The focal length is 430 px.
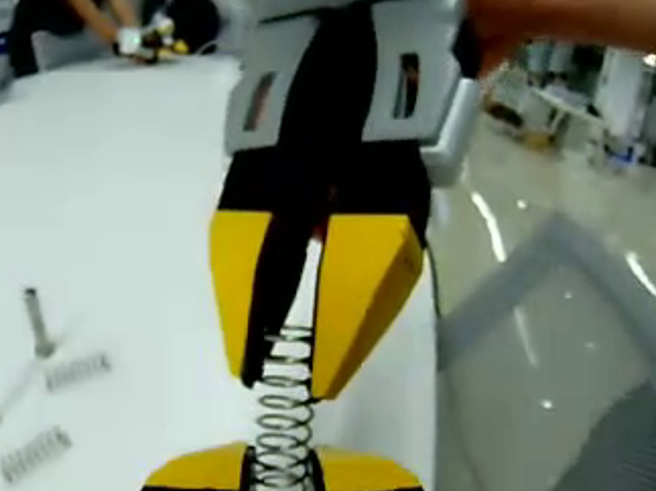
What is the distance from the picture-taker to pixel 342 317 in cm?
10.0

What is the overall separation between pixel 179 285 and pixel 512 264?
29.8 centimetres

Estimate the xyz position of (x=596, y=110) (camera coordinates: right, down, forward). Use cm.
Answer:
(369.7, -178.1, 482.6)

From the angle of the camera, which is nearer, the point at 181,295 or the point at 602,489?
the point at 602,489

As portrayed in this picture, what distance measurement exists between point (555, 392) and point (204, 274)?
1.057ft

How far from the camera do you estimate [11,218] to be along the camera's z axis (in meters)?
0.39

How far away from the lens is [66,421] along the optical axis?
22.2cm

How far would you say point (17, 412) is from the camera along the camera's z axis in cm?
21.2

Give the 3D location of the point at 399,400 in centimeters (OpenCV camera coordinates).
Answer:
(5.6, 11.6, 30.7)

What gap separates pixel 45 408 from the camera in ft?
0.73

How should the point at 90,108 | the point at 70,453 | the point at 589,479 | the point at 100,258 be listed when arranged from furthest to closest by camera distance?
the point at 90,108, the point at 100,258, the point at 589,479, the point at 70,453

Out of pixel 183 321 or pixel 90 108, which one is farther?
pixel 90 108

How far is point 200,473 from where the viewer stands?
81 millimetres

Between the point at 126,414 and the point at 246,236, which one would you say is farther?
the point at 126,414

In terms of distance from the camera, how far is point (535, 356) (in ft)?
1.02

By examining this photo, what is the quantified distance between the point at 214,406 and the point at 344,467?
0.20 m

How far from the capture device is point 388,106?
0.375 feet

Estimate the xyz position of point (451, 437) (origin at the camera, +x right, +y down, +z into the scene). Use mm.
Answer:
(100, 148, 303)

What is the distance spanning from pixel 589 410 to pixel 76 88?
1212 mm

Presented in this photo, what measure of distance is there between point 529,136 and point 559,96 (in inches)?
37.93

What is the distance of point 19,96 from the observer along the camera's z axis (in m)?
0.83

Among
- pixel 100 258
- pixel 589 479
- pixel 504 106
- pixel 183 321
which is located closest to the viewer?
pixel 589 479

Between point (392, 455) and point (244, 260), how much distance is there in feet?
0.70
